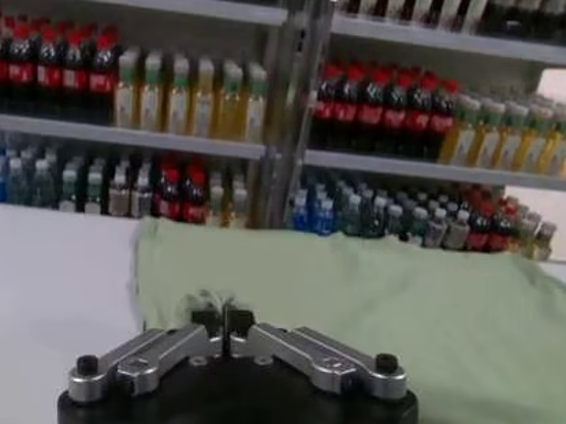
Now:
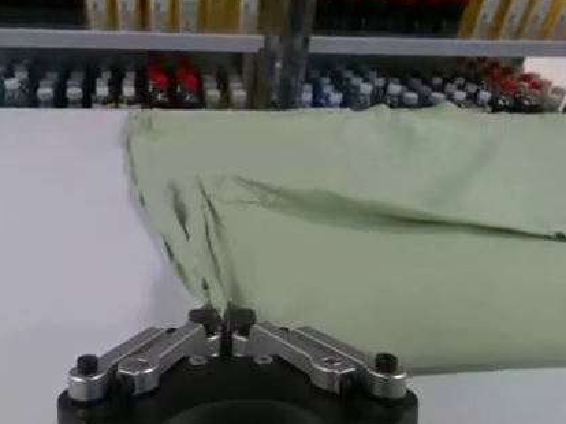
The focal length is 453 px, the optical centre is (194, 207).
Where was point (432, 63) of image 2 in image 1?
[418, 180]
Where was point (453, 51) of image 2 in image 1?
[433, 174]
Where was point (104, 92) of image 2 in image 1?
[121, 180]
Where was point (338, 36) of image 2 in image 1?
[330, 152]
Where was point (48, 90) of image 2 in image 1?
[72, 173]
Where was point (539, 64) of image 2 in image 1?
[517, 191]
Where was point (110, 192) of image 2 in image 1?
[110, 288]
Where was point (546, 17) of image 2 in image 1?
[515, 153]
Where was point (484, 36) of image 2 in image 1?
[462, 164]
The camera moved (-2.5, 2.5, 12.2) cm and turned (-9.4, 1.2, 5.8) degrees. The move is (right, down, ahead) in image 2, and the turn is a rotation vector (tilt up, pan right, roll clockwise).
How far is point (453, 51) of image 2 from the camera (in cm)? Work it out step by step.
In image 1: (433, 174)
Lens distortion: small
Corrected for the turn = (433, 174) rotated by (9.4, -1.2, -5.8) degrees = (420, 74)
Shift in x = 420 - 453 = -33 px
Pixels from centre = 420 - 194 = 226 px
Depth = (focal length * move right - pixels from centre * move ahead) / shift = (453 * (-2.5) - 226 * 12.2) / (-33) = (-1132.5 - 2757.2) / (-33) = -3889.7 / (-33) = 117.9 cm
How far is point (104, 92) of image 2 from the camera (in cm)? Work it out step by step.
In image 1: (121, 180)
Lens distortion: small
Corrected for the turn = (121, 180) rotated by (9.4, -1.2, -5.8) degrees = (103, 112)
Shift in y = 112 - 92 = 20 px
Pixels from centre = 112 - 207 = -95 px
Depth = (focal length * move down - pixels from centre * move ahead) / shift = (453 * 2.5 - (-95) * 12.2) / 20 = (1132.5 - (-1159)) / 20 = 2291.5 / 20 = 114.6 cm
